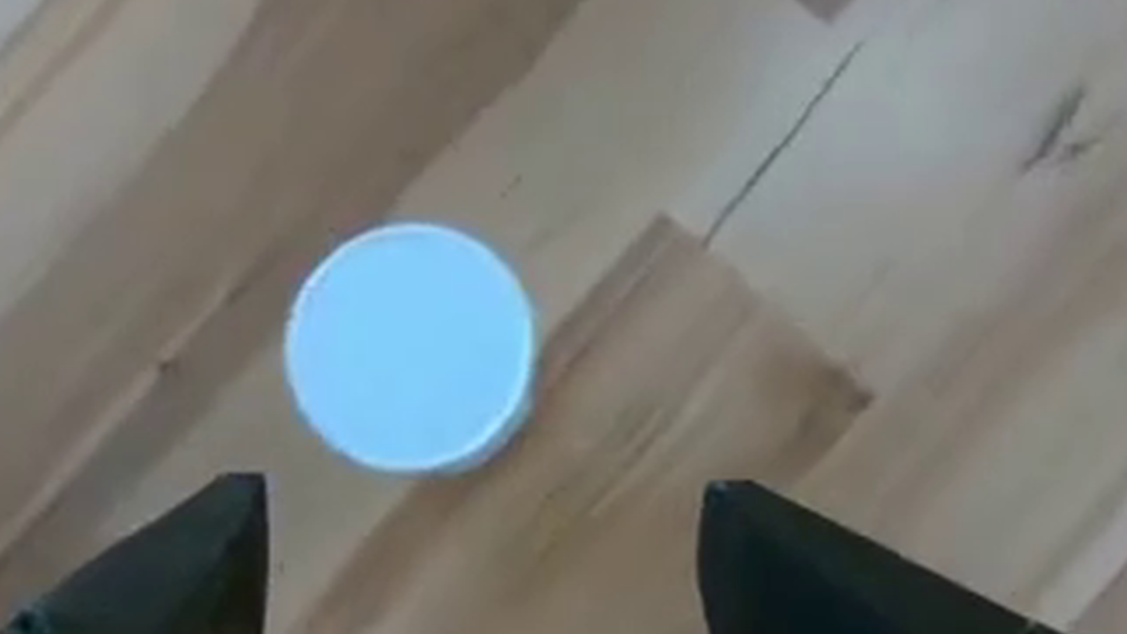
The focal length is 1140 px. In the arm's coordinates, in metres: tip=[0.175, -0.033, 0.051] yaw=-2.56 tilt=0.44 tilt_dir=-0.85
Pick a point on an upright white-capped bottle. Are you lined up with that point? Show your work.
Upright white-capped bottle: at (411, 345)
Going straight down, the gripper lands at: (497, 491)
Gap right in the picture: about -0.010 m
Gap up in the picture: about 0.018 m
Picture right, in the arm's axes = (cos(yaw), sin(yaw)) = (cos(-2.56), sin(-2.56)) = (-0.836, -0.549)
Picture up, in the arm's axes = (-sin(yaw), cos(yaw)) = (0.549, -0.836)
Move = gap right * picture right + gap up * picture up = -0.010 * (-0.836, -0.549) + 0.018 * (0.549, -0.836) = (0.018, -0.010) m
Goal = tip + move = (0.175, -0.033) + (0.018, -0.010) = (0.193, -0.043) m
Length of the move = sqrt(0.018^2 + (-0.010)^2) = 0.021 m
Lined up (within 0.02 m)? 0.021 >= 0.02, so no
